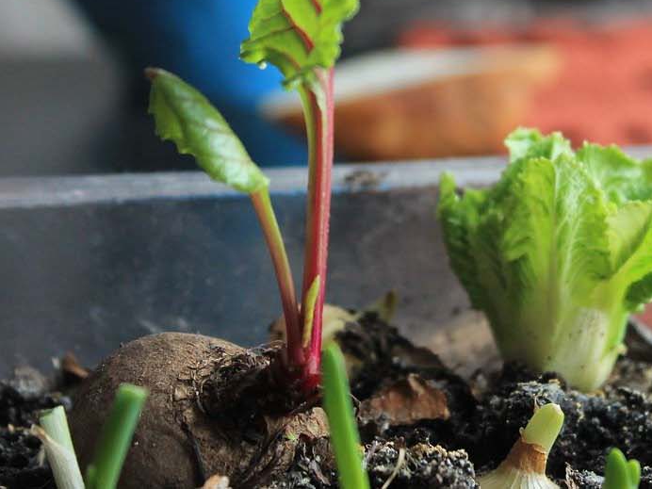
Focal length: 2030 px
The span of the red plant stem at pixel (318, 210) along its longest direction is 2.4 inches.
